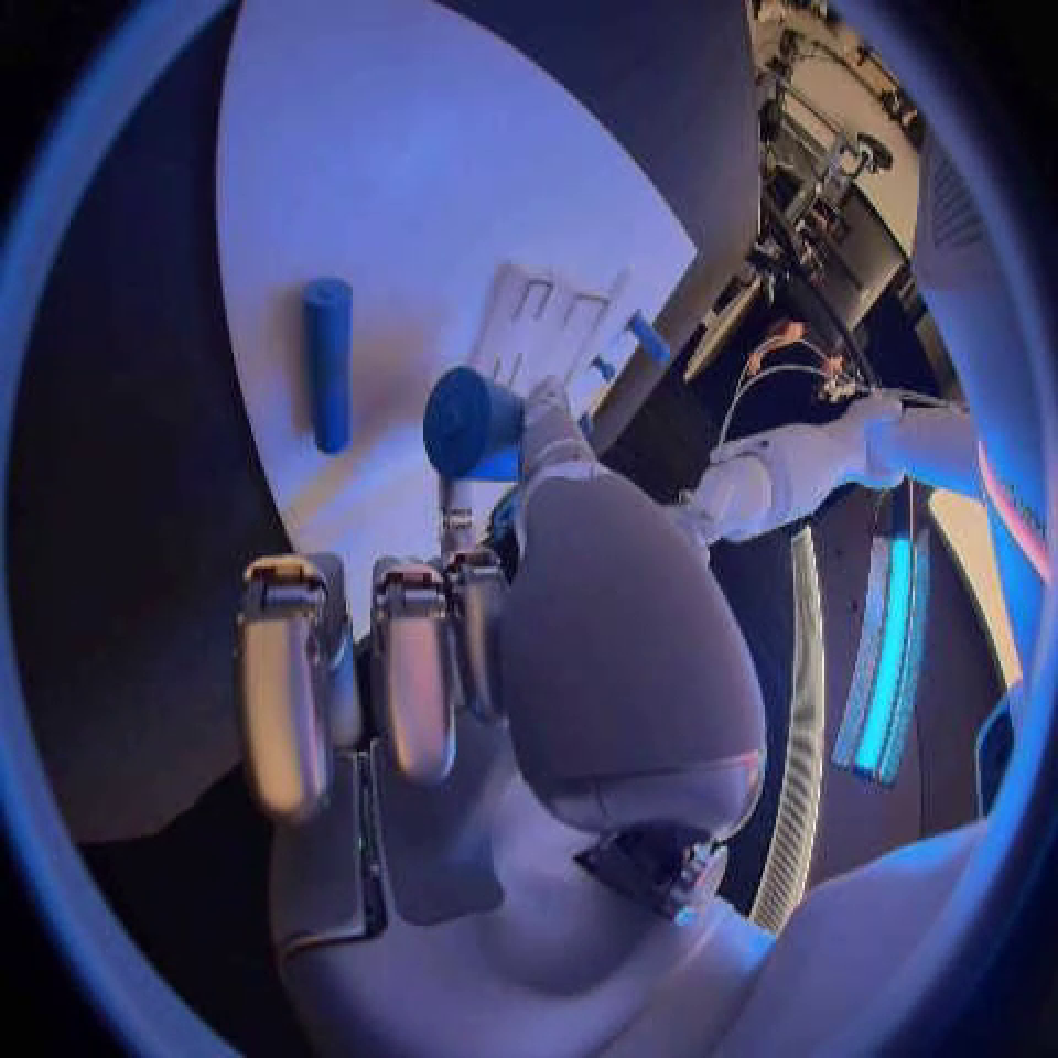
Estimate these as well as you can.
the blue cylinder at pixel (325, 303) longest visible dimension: 0.048 meters
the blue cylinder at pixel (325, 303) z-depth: 0.060 meters
